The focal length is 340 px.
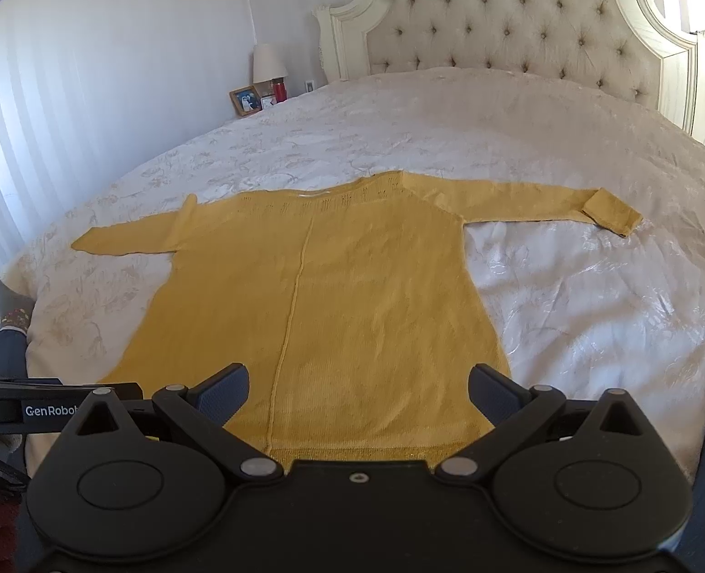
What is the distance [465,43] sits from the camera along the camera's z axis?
1039mm

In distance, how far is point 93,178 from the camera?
1156 millimetres

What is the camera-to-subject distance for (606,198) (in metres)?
0.404

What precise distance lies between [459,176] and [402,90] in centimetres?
69.2

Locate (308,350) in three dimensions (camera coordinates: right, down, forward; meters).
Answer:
(-0.035, 0.051, 0.269)

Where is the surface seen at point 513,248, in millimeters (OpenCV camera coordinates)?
(191, -46, 370)

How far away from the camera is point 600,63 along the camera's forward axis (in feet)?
2.537

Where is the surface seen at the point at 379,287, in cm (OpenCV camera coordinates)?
(2.5, 0.1, 31.5)

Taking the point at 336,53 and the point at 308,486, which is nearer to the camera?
the point at 308,486

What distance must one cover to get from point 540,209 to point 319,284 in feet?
1.095

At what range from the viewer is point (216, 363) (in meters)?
0.269

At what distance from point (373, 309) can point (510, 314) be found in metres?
0.129

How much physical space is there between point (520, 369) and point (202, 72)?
192.7 cm

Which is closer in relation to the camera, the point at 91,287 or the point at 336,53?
the point at 91,287

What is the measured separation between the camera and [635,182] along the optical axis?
0.448 metres

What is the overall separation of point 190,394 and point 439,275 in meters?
0.281

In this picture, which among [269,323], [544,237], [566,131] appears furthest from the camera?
[566,131]

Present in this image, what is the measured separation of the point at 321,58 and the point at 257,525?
1.843 m

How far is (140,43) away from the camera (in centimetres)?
106.8

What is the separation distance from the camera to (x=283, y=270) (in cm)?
35.8

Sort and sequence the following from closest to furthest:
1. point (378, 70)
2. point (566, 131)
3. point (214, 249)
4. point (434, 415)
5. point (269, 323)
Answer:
point (434, 415) → point (269, 323) → point (214, 249) → point (566, 131) → point (378, 70)

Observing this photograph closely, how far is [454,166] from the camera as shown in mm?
572

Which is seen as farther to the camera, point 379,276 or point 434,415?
point 379,276
